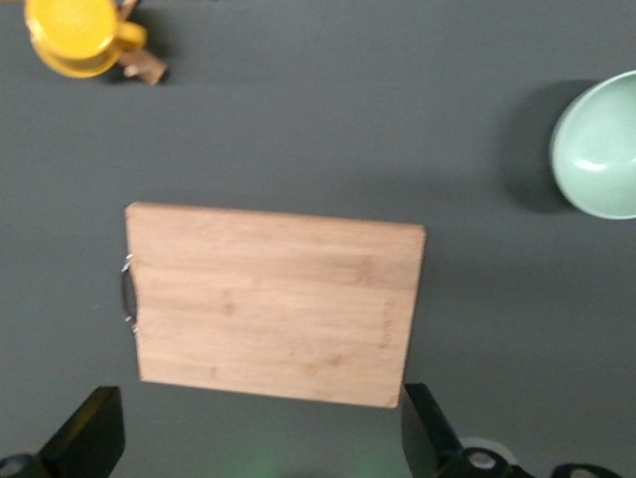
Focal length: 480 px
Check the photo: how much farther is the spot at (69, 363) than the spot at (493, 182)? Answer in millimetres.
Answer: 114 millimeters
what's the real distance the spot at (493, 182) to the cutting board at (276, 300)
Answer in millimetres.
Answer: 271 millimeters
depth from camera for the cutting board at (276, 300)
Answer in millimetres.
Answer: 557 millimeters
depth from camera for the spot at (252, 387)
Answer in millimetres.
Answer: 605 millimeters
Taking 1000 millimeters as the threshold, is the spot at (359, 279) beyond it from the camera? (yes/no)
Answer: No
So how far away from us is the spot at (172, 184) in this picture? Answer in millimetres.
Answer: 526 millimeters
What's the distance to the spot at (78, 279) from the camera position? Answer in millimetres.
Answer: 575 millimeters
How far back from the lens is the spot at (183, 220)? Answer in millimetres.
Answer: 528 millimeters
